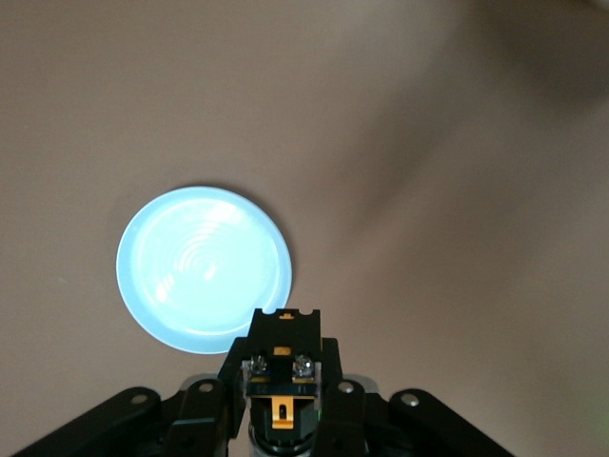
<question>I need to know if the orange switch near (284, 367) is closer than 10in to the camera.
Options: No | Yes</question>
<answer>Yes</answer>
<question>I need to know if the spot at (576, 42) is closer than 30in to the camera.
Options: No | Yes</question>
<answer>Yes</answer>
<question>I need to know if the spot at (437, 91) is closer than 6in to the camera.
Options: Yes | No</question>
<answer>No</answer>
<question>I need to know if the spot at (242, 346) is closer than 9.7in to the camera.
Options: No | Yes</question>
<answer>Yes</answer>
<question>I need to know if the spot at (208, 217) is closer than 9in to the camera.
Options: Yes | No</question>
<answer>No</answer>
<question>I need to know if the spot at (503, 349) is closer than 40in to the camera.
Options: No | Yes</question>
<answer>Yes</answer>
